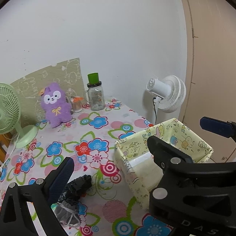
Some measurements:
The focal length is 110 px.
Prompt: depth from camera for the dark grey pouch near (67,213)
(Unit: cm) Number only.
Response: 15

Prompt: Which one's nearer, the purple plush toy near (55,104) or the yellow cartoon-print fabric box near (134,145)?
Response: yellow cartoon-print fabric box

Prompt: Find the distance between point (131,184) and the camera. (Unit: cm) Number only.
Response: 19

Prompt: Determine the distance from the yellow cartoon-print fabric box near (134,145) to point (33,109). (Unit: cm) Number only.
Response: 59

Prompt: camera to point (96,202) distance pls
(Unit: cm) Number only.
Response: 21

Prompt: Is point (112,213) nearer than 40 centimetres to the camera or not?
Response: Yes.

